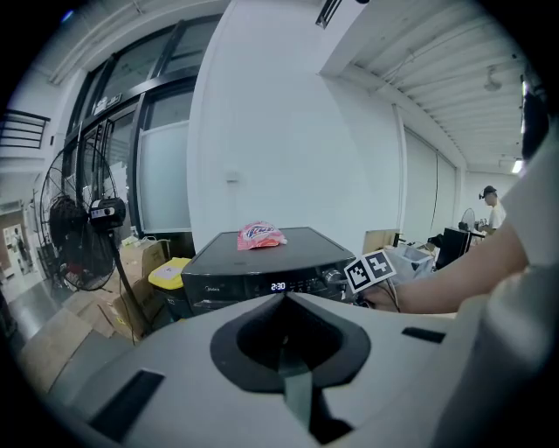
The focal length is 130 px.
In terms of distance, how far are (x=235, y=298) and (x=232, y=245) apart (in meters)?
0.270

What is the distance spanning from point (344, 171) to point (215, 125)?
1.194 meters

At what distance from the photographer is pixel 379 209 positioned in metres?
1.272

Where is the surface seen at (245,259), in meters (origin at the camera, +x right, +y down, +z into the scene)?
(-0.123, 0.114, 0.439)

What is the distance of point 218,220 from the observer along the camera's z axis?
3.338 feet

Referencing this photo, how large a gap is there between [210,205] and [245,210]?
29.7cm

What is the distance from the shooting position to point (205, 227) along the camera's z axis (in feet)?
3.270

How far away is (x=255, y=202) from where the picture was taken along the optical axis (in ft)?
3.410

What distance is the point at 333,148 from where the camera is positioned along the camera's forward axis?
1.045 m

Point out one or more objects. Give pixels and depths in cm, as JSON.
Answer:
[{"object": "lit display", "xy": [277, 286], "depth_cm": 37.0}]

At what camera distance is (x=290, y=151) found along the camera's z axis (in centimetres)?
99.5

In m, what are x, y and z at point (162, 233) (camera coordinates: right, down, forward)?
(-1.351, 0.078, 1.204)

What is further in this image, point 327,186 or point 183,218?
point 183,218

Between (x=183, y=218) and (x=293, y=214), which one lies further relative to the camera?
(x=183, y=218)

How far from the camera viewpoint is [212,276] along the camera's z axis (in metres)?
0.341

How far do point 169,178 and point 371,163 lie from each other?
2163 mm

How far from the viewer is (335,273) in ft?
1.298

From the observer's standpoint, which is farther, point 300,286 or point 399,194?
point 399,194
